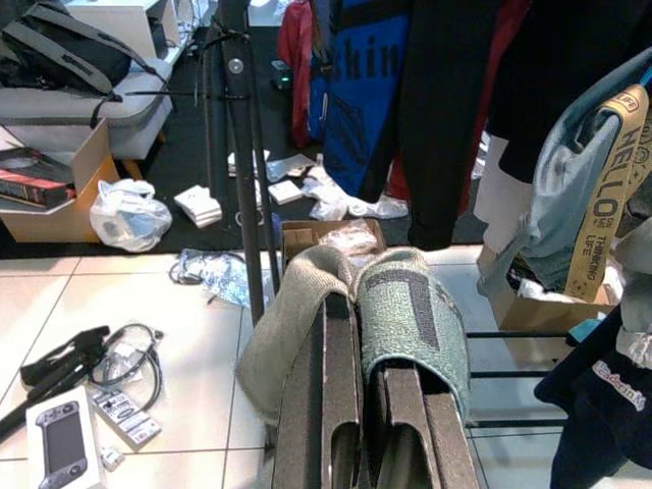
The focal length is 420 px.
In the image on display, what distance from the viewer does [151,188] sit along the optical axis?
1.242 m

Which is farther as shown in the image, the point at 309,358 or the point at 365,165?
the point at 365,165

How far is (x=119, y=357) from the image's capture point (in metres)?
1.022

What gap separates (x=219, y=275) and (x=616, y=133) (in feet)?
3.458

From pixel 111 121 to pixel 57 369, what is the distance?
2.470 ft

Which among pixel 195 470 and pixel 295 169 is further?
pixel 295 169

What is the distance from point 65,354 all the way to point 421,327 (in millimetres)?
1149

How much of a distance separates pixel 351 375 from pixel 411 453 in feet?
0.047

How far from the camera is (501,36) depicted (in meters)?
0.442

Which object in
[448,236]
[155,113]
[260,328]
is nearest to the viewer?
[260,328]

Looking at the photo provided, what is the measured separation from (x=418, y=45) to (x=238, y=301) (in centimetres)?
89.0

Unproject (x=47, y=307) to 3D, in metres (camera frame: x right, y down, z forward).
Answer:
(-0.776, 0.174, 1.133)

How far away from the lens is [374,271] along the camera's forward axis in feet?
0.316

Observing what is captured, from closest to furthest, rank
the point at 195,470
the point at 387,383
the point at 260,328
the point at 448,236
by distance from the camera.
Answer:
the point at 387,383
the point at 260,328
the point at 448,236
the point at 195,470

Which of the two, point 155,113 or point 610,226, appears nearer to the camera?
point 610,226

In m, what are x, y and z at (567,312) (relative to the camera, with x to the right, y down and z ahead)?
(0.608, 0.174, 1.043)

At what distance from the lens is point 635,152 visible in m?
0.351

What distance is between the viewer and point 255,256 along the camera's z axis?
0.492 meters

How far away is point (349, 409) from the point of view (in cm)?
6.3

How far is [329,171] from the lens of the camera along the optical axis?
616mm

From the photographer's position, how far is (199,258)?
126.5 centimetres

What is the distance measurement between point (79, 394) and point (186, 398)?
0.229 m

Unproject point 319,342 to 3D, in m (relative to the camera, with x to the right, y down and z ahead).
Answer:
(-0.002, 0.018, 0.075)
